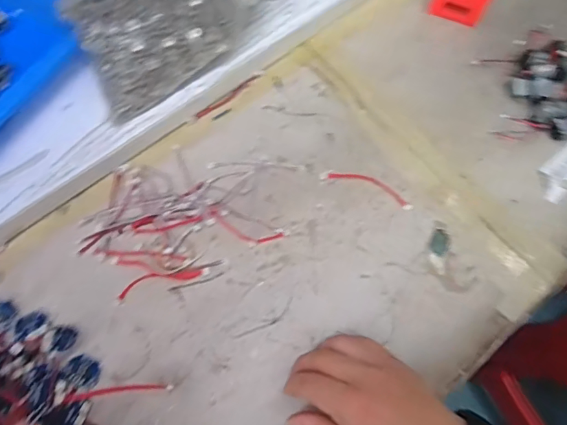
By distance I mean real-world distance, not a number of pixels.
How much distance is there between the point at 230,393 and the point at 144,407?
0.069m

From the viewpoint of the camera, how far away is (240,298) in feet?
1.329

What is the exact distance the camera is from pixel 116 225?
16.89 inches

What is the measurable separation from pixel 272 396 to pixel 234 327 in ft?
0.206

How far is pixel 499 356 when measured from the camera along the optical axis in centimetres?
116.0

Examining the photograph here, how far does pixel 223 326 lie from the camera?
39.9 cm

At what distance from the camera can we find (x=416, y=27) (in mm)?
492

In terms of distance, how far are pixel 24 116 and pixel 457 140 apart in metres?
0.406

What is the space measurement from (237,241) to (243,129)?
0.116 meters

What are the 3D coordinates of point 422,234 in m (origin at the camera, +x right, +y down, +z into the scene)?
(0.124, 0.019, 0.415)

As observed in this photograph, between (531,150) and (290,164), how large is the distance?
0.229 m

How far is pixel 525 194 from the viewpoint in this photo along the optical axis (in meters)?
0.427

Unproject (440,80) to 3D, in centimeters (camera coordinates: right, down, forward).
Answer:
(15.9, -13.4, 46.9)

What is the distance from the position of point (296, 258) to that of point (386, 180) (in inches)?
4.51

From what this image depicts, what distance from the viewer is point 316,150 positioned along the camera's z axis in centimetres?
44.9

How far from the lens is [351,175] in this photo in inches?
17.19

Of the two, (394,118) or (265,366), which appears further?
(394,118)

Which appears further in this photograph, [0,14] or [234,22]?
[0,14]

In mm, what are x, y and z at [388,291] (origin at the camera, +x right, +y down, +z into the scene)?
(89, 67, 399)

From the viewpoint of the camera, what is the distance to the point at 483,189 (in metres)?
0.427

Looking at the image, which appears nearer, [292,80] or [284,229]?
[284,229]
